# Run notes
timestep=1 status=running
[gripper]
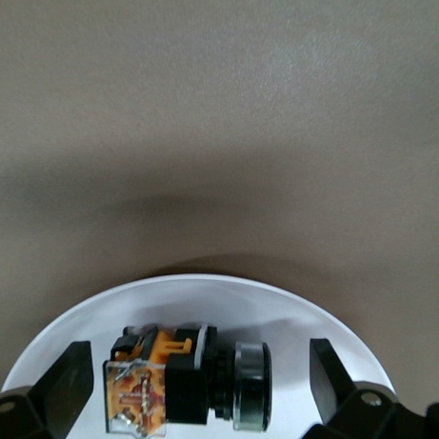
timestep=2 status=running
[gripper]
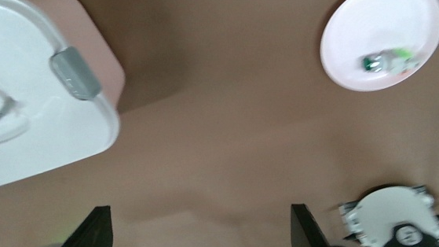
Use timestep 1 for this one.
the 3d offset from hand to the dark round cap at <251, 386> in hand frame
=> Move the gripper 0.8 in to the right, 0.3 in down and 0.7 in back.
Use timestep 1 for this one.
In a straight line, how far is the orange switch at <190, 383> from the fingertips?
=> My estimate: 0.8 in.
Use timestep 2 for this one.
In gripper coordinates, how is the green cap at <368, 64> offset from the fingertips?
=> Head 10.1 in to the right, 3.1 in up and 13.5 in forward.
